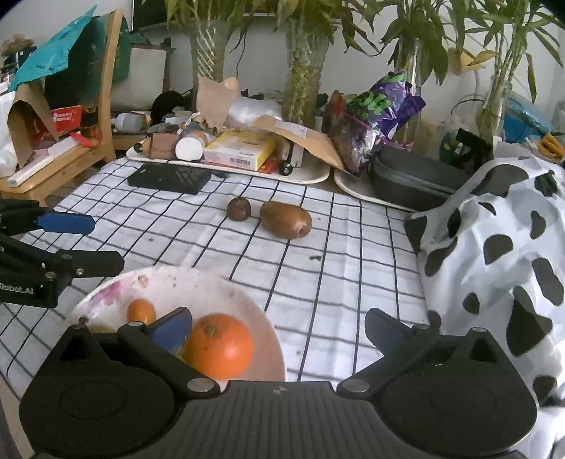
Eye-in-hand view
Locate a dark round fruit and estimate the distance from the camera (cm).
(238, 208), 34.7 centimetres
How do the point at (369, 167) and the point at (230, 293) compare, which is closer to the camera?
the point at (230, 293)
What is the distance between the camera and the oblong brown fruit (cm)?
31.6 centimetres
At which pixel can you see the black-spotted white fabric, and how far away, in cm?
(495, 246), 24.5 centimetres
